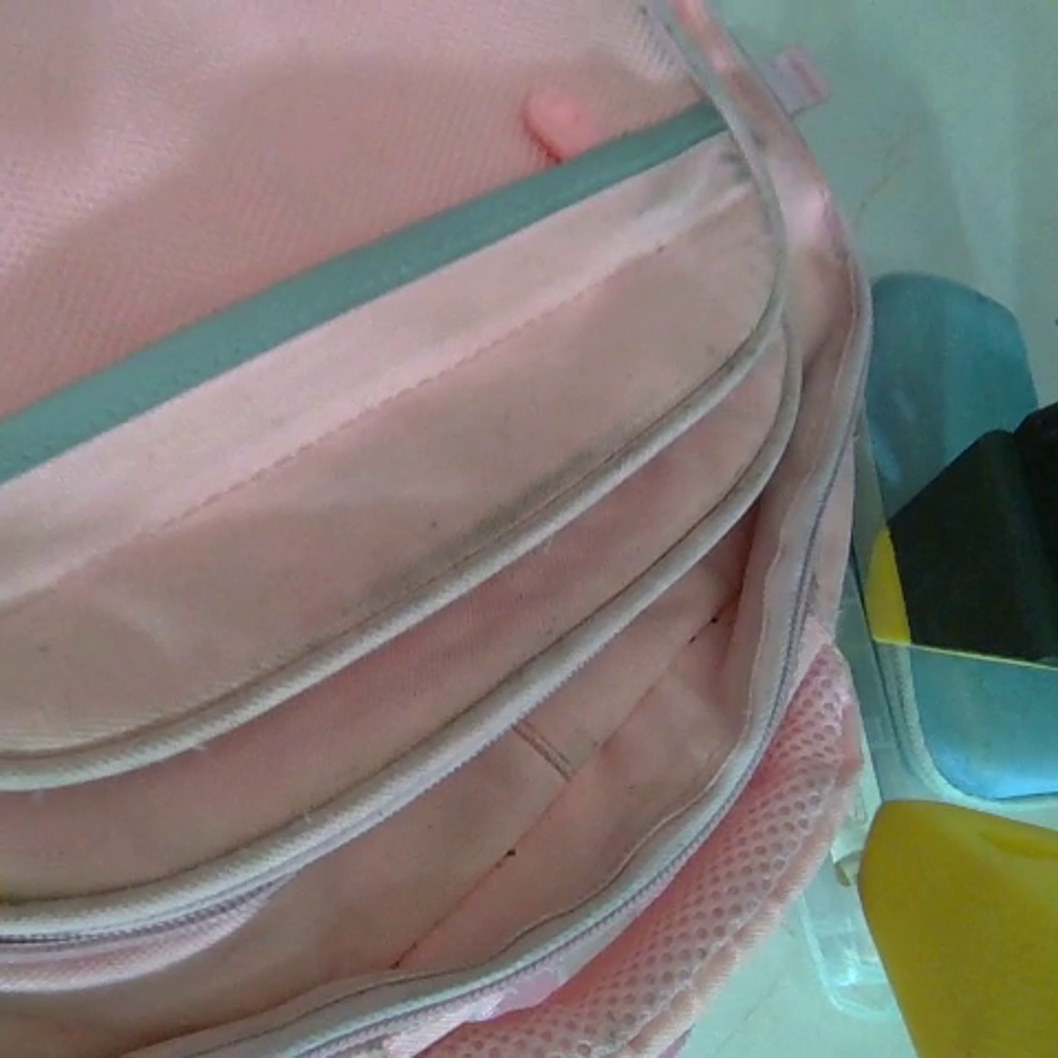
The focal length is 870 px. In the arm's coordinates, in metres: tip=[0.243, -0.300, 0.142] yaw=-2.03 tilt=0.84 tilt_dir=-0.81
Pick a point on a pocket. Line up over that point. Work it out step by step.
Pocket: pixel (256, 596)
Going straight down, the gripper lands at: (314, 841)
Error right in the image ≈ -0.012 m
Error up in the image ≈ 0.038 m
Image right, in the arm's axes = (cos(yaw), sin(yaw)) = (cos(-2.03), sin(-2.03)) = (-0.443, -0.896)
Image up, in the arm's axes = (-sin(yaw), cos(yaw)) = (0.896, -0.443)
Move = error right × image right + error up × image up = -0.012 × (-0.443, -0.896) + 0.038 × (0.896, -0.443) = (0.039, -0.006) m
New position = tip + move = (0.243, -0.300) + (0.039, -0.006) = (0.282, -0.306) m
Distance to move = √(0.039² + (-0.006)²) = 0.039 m
Already lined up (within 0.02 m)? 0.039 ≥ 0.02, so no
